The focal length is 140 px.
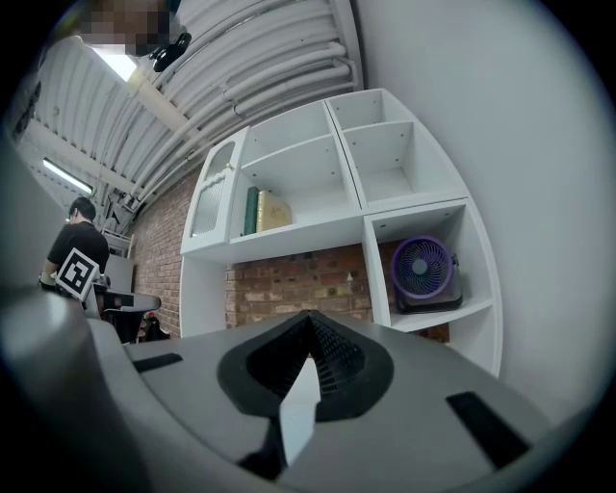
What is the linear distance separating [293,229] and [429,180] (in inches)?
19.36

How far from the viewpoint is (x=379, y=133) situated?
42.5 cm

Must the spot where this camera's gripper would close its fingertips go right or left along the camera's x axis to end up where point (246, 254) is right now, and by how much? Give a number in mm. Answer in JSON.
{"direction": "left", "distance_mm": 254}

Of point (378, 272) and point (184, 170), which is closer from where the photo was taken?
point (378, 272)

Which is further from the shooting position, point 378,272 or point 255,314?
point 255,314

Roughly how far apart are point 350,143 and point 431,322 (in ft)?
1.971

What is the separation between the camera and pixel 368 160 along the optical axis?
0.556 metres

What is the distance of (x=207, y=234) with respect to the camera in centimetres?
46.6

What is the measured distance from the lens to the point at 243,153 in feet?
1.882

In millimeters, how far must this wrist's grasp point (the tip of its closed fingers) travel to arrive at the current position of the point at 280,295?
621

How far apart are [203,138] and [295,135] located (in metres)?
1.232

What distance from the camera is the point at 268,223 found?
0.546 m

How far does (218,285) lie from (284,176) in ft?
2.075

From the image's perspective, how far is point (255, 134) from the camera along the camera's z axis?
0.679m

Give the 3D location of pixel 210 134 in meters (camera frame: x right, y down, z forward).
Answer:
(-1.070, -1.173, 1.183)

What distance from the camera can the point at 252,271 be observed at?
76.2cm

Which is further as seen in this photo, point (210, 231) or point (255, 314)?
point (255, 314)

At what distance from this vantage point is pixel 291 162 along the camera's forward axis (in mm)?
548

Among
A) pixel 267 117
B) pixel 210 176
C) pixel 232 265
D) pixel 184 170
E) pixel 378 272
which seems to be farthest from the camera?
pixel 184 170

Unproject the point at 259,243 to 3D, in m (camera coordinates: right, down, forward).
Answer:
(-0.160, 0.003, 0.458)

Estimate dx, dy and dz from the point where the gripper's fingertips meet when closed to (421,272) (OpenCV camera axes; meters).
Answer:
(0.277, 0.019, 0.188)

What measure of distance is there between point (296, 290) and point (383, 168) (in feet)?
2.319

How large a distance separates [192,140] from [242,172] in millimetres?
1389

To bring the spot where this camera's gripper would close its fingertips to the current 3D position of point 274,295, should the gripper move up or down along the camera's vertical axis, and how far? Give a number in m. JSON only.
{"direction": "down", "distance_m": 0.210}

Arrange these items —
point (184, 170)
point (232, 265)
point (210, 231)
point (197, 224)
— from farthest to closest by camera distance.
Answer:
point (184, 170)
point (232, 265)
point (197, 224)
point (210, 231)

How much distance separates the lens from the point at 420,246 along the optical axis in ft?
1.060

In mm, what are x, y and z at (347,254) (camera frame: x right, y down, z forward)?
(176, 57, 636)
